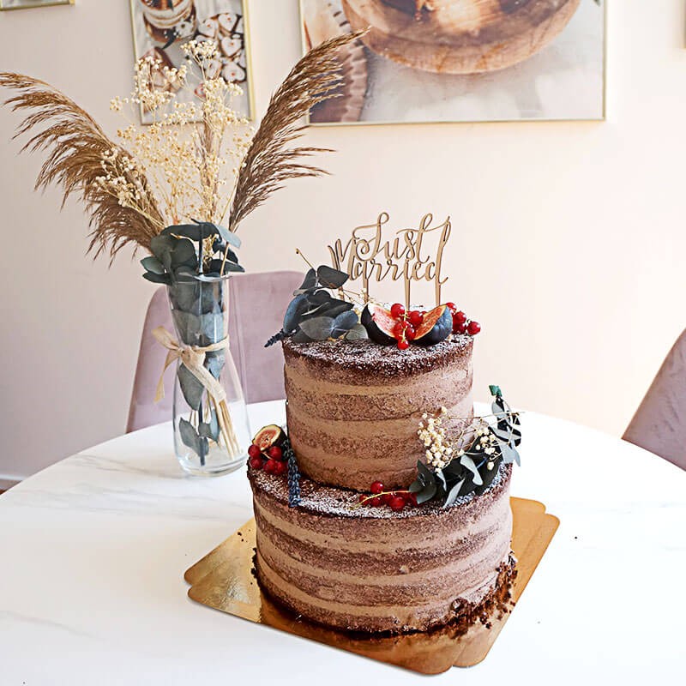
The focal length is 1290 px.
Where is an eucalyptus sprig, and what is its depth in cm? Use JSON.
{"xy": [473, 458], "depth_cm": 103.2}
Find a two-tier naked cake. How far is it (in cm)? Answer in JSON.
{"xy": [382, 472], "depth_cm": 103.9}
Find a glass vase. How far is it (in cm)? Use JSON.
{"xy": [207, 382], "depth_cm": 124.8}
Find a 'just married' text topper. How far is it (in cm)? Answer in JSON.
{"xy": [394, 254], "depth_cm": 112.5}
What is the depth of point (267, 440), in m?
1.136
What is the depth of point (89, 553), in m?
1.144
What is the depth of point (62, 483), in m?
1.275
